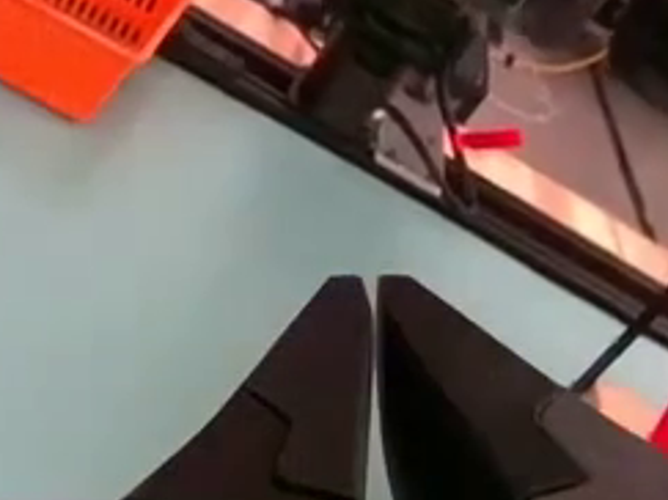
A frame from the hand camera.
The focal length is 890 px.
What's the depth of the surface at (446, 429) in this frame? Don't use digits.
seventy-six millimetres
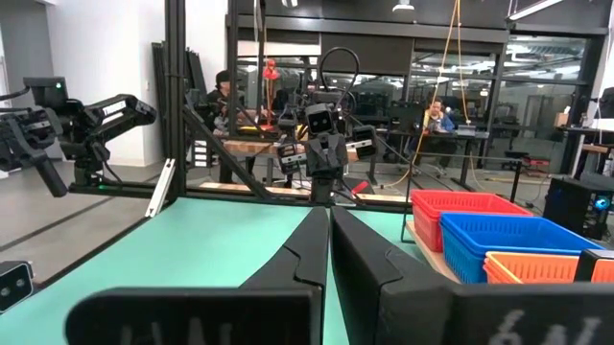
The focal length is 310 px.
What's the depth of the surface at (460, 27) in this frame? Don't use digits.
three thousand three hundred eighty-six millimetres
